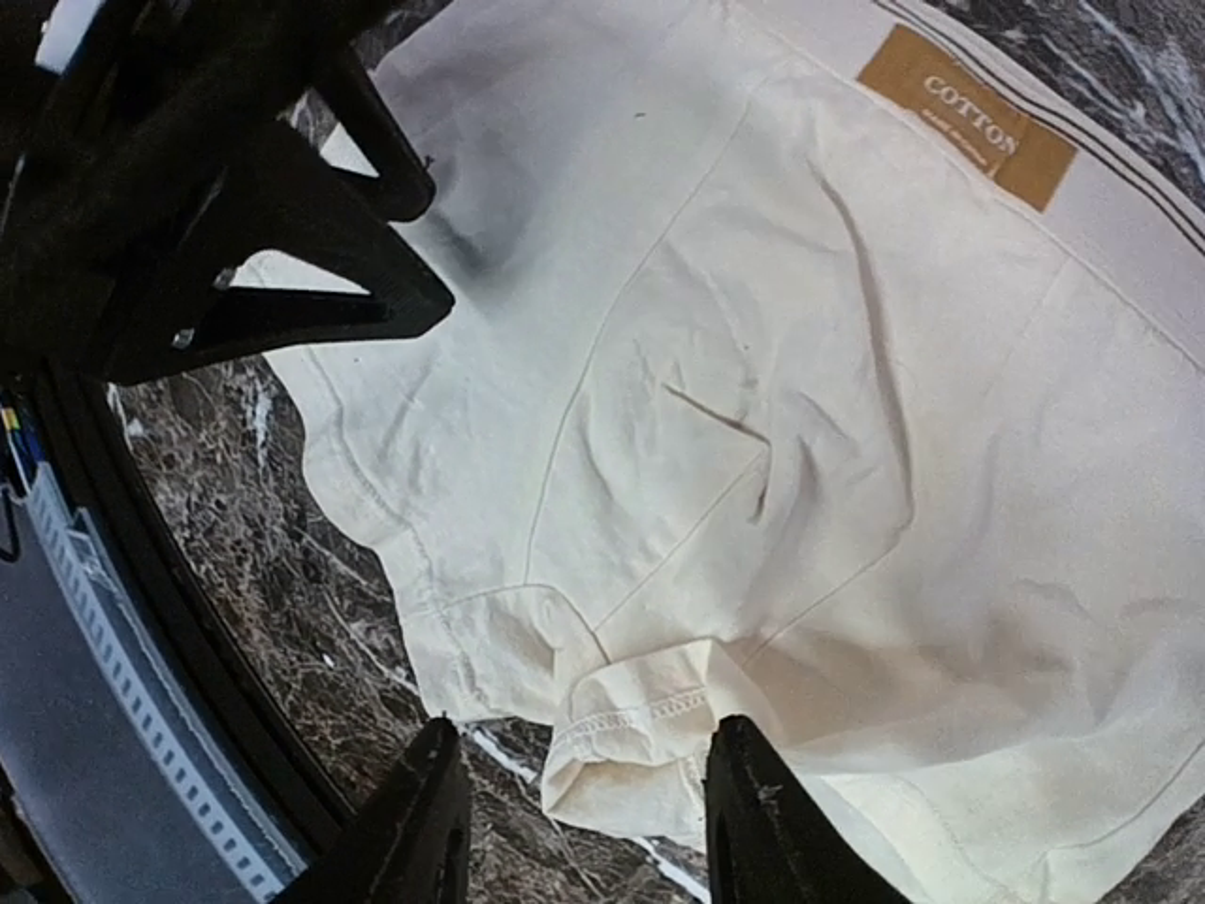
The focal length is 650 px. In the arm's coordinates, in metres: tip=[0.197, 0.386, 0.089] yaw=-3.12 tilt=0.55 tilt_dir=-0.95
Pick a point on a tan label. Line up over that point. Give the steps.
Tan label: pixel (914, 74)
Where the gripper would land: (676, 656)
Offset right in the picture ≈ 0.068 m
Offset up in the picture ≈ 0.147 m
Picture right, in the arm's axes = (cos(yaw), sin(yaw)) = (cos(-3.12), sin(-3.12)) = (-1.000, -0.022)
Picture up, in the arm's axes = (-sin(yaw), cos(yaw)) = (0.022, -1.000)
Move = offset right × picture right + offset up × picture up = 0.068 × (-1.000, -0.022) + 0.147 × (0.022, -1.000) = (-0.065, -0.148) m
Goal = tip + move = (0.197, 0.386) + (-0.065, -0.148) = (0.132, 0.238) m
Length of the move = √((-0.065)² + (-0.148)²) = 0.162 m
Lined up already (within 0.02 m)? 0.162 ≥ 0.02, so no
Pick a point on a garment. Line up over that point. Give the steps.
Garment: pixel (776, 432)
Where the gripper would land: (676, 656)
Offset right in the picture ≈ 0.025 m
Offset up in the picture ≈ 0.056 m
Picture right, in the arm's axes = (cos(yaw), sin(yaw)) = (cos(-3.12), sin(-3.12)) = (-1.000, -0.022)
Picture up, in the arm's axes = (-sin(yaw), cos(yaw)) = (0.022, -1.000)
Move = offset right × picture right + offset up × picture up = 0.025 × (-1.000, -0.022) + 0.056 × (0.022, -1.000) = (-0.024, -0.057) m
Goal = tip + move = (0.197, 0.386) + (-0.024, -0.057) = (0.173, 0.329) m
Length of the move = √((-0.024)² + (-0.057)²) = 0.062 m
Lined up already (within 0.02 m)? 0.062 ≥ 0.02, so no
